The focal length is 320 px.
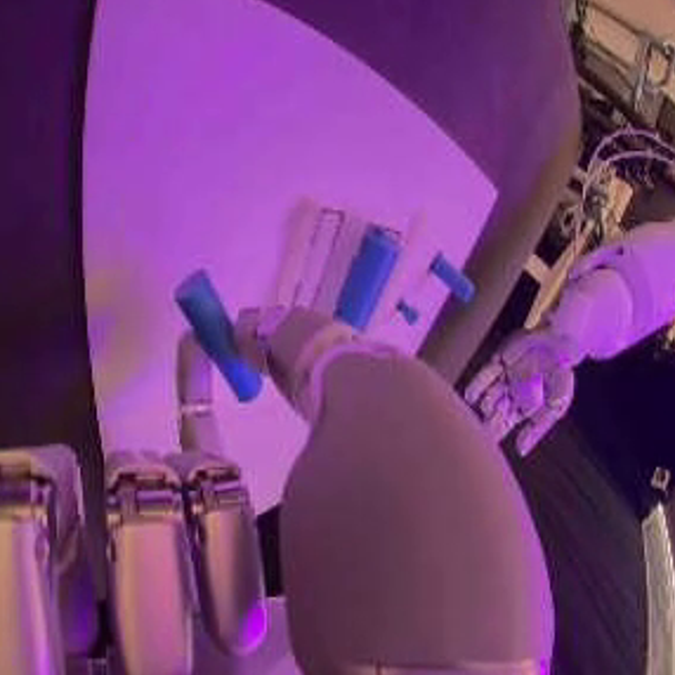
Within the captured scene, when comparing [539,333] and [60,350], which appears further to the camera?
[539,333]

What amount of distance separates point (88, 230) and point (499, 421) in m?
0.47

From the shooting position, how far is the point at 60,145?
7.7 cm

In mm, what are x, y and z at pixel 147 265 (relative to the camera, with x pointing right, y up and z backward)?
(-82, 29, -125)

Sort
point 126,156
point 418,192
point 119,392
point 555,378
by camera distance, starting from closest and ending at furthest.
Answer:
1. point 126,156
2. point 119,392
3. point 418,192
4. point 555,378

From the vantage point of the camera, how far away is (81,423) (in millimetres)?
128

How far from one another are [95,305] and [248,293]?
0.278ft

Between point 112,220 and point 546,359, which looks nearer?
point 112,220

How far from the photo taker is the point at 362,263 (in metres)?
0.20

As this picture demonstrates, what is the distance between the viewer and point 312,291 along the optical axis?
20.7cm

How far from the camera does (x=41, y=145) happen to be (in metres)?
0.07

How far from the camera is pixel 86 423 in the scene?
0.429ft

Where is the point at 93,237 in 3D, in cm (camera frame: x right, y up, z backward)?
(-9.2, 3.6, -10.0)

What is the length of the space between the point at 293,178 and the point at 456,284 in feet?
0.61

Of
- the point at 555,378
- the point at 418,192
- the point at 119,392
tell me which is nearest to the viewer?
the point at 119,392

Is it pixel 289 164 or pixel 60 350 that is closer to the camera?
pixel 60 350

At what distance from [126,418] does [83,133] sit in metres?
0.12

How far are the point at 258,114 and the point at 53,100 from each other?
82 mm

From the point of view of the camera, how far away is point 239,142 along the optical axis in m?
0.13

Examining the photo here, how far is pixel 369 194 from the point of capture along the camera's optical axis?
21.0 centimetres

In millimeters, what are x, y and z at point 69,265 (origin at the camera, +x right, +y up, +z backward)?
(-102, 28, -97)

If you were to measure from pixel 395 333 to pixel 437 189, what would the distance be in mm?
132

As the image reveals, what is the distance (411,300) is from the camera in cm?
34.5
